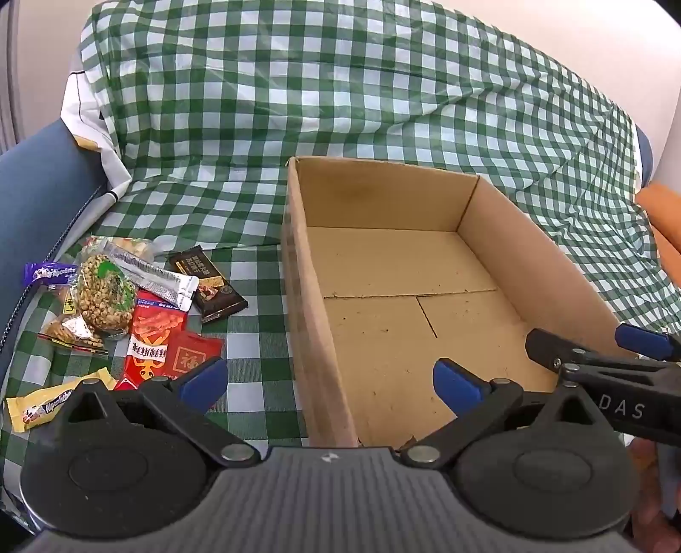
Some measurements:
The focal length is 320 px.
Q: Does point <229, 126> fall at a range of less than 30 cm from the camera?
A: No
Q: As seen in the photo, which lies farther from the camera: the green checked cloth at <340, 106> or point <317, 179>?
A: The green checked cloth at <340, 106>
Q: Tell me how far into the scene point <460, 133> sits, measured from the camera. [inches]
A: 23.6 in
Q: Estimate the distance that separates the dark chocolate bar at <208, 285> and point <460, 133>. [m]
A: 0.598 m
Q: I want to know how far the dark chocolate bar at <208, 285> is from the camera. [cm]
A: 33.9 cm
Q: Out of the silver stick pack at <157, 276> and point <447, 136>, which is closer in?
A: The silver stick pack at <157, 276>
